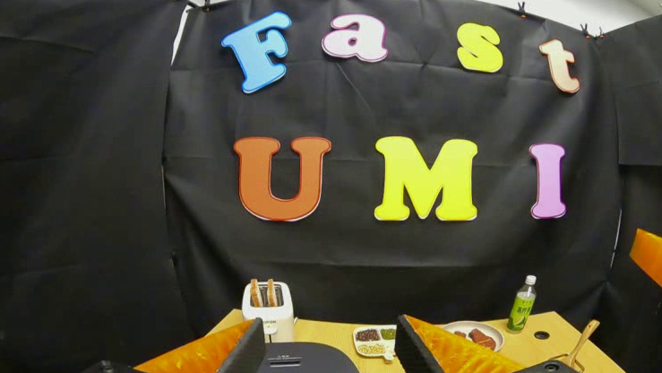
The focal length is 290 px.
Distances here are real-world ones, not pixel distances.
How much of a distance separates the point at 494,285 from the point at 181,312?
1.098 m

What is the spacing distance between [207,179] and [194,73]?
447 millimetres

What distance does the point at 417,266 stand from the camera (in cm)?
80.4

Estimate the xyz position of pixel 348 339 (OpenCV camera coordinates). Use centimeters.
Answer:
(4.0, 43.2, 61.9)

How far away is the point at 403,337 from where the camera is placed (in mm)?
120

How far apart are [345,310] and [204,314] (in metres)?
0.525

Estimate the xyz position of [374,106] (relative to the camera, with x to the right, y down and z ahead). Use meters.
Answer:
(0.135, -0.283, 0.849)

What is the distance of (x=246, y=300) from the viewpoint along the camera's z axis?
54.9 centimetres

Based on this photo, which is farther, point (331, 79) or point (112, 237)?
point (331, 79)

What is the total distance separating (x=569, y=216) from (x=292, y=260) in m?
0.929

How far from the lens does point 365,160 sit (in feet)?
2.806

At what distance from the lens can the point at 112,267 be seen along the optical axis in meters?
0.620

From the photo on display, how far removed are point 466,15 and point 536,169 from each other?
0.683m

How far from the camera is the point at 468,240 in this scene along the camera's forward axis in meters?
0.795

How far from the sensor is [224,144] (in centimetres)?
88.9

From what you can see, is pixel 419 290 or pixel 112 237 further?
pixel 419 290

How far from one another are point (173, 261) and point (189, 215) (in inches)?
8.11

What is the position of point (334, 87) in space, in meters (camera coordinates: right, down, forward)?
(0.010, -0.360, 0.867)

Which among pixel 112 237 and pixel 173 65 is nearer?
pixel 112 237

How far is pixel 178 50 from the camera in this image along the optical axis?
864 mm

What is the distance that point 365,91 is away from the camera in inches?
33.57
